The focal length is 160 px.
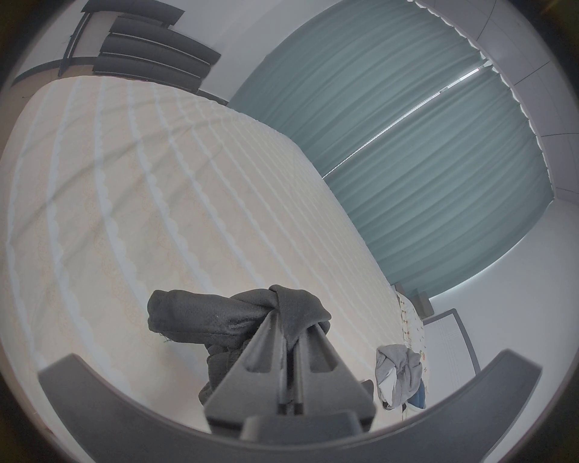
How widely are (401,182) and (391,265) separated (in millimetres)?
798

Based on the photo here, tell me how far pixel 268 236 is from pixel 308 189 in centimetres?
46.5

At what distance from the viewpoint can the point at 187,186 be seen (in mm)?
234

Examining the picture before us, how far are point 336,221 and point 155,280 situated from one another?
78.0 cm

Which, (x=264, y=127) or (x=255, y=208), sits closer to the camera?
(x=255, y=208)

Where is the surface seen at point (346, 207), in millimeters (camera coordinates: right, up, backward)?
(552, 226, -1435)

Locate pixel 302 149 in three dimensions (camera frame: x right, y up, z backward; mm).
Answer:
(131, 823, -1451)

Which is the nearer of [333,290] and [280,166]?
[333,290]

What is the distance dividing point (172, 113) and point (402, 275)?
1.989 m

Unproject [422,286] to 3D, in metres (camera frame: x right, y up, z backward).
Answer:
(1.436, -0.589, -1.311)

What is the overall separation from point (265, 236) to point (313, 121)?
4.897 ft

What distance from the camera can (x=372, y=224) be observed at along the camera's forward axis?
1.366 meters

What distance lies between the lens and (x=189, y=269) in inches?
7.03

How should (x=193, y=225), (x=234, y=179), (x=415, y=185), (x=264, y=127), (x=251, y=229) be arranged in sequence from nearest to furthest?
(x=193, y=225), (x=251, y=229), (x=234, y=179), (x=264, y=127), (x=415, y=185)

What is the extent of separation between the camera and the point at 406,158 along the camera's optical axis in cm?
107.2

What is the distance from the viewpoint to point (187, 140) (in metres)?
0.281

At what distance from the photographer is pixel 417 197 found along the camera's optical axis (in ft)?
3.663

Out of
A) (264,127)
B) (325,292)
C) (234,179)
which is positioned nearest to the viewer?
(234,179)

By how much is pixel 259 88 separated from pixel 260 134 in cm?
147.1

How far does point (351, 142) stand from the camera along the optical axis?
123.7 cm

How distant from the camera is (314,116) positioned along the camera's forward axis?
1297 millimetres

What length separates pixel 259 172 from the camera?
1.464 feet

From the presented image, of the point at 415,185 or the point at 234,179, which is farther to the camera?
the point at 415,185
